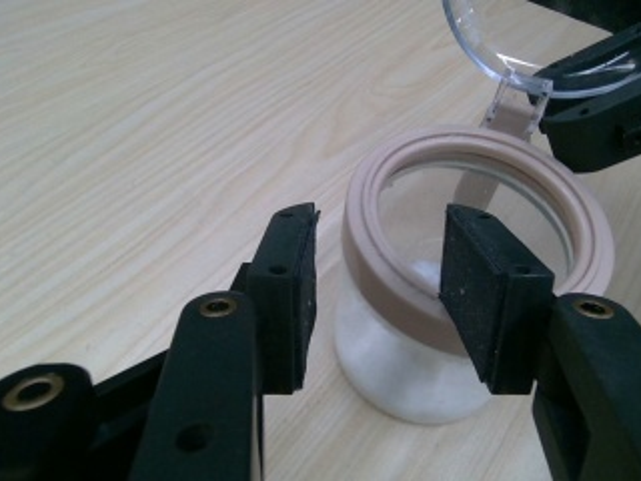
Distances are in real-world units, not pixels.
Could you work out the distance between point (7, 195) and point (9, 145)? A rough figure will do.
approximately 43 millimeters
Could you work out the distance between point (547, 379) and point (61, 75)? A rough figure will do.
approximately 357 millimeters
Could you work out the distance between point (87, 291) and point (501, 413)? A rough figure will do.
approximately 198 millimeters
I want to know how far point (239, 209) is from the camera. A rough figure will do.
approximately 245 millimeters
Check if point (547, 379) is closer to camera than point (87, 291). Write 1 for yes and 0 for no.
1
From where this photo was taken, how far away is point (9, 145)? A rough figure will do.
approximately 273 millimeters
Compute the depth of point (501, 413) in camera coordinates. A rough figure will do.
approximately 181 millimeters
